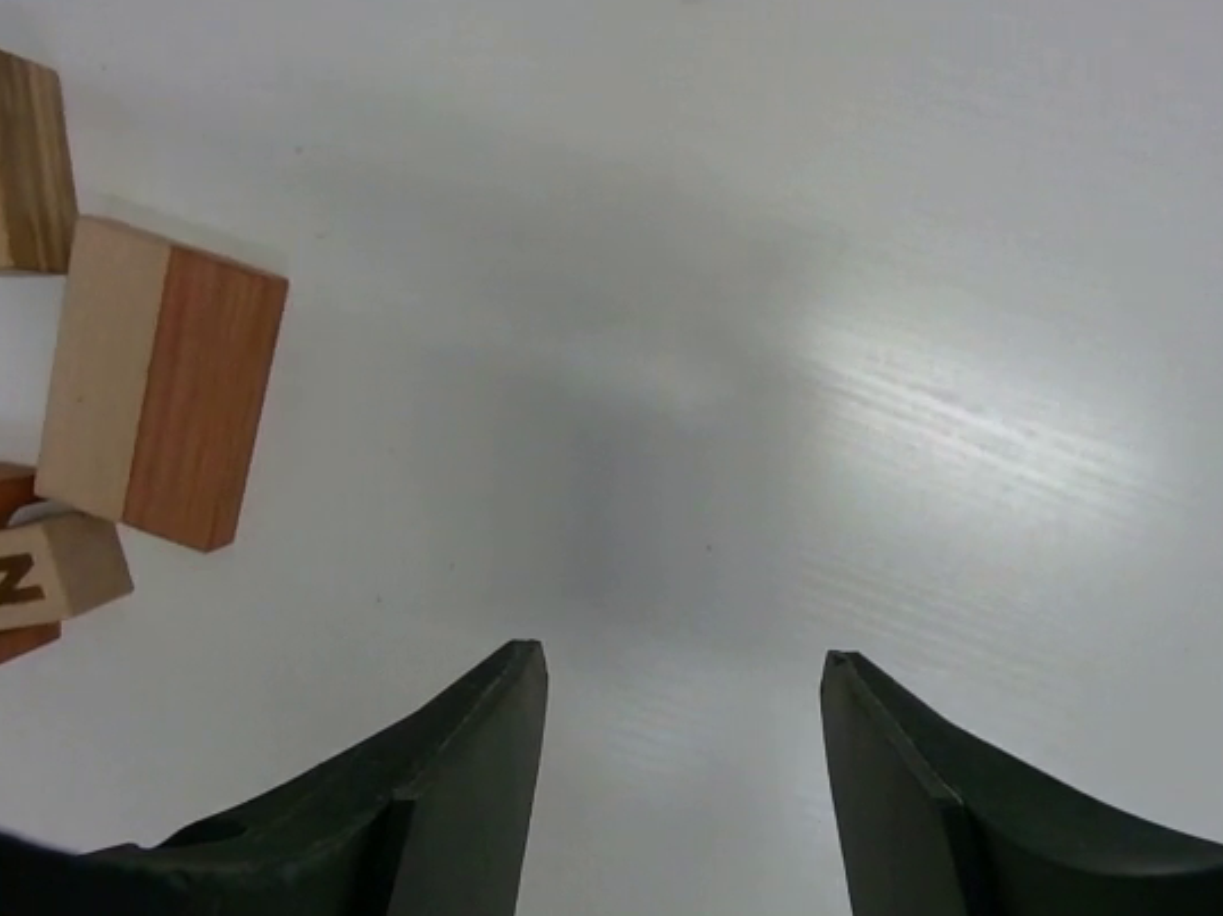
Judged by actual dimensions rather than image size, the smaller of the small cube at x=35, y=573 and the two-tone block at x=167, y=326 is the small cube.
Along the image's vertical axis, the small cube at x=35, y=573 is displaced from the two-tone block at x=167, y=326 in this direction: down.
the way the small cube at x=35, y=573 has to move sideways to be horizontally centred in the shot: right.
To be in the horizontal centre of the wrist-camera image, the two-tone block at x=167, y=326 would need to be nudged to the right.
